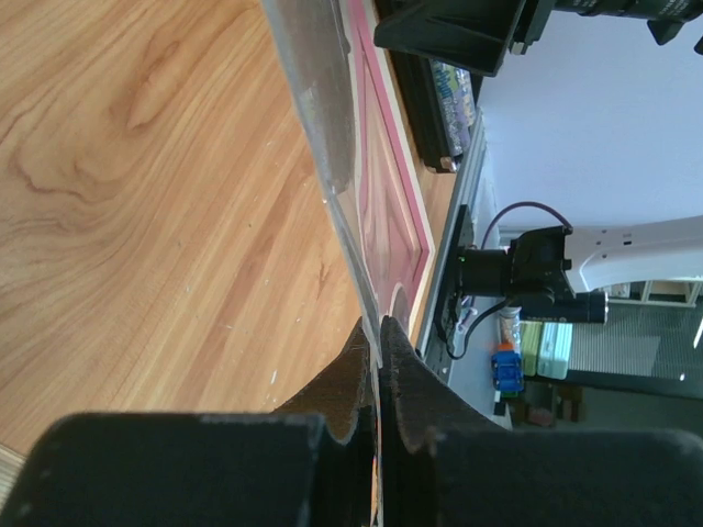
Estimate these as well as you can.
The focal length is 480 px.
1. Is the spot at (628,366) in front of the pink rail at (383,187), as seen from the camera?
nope
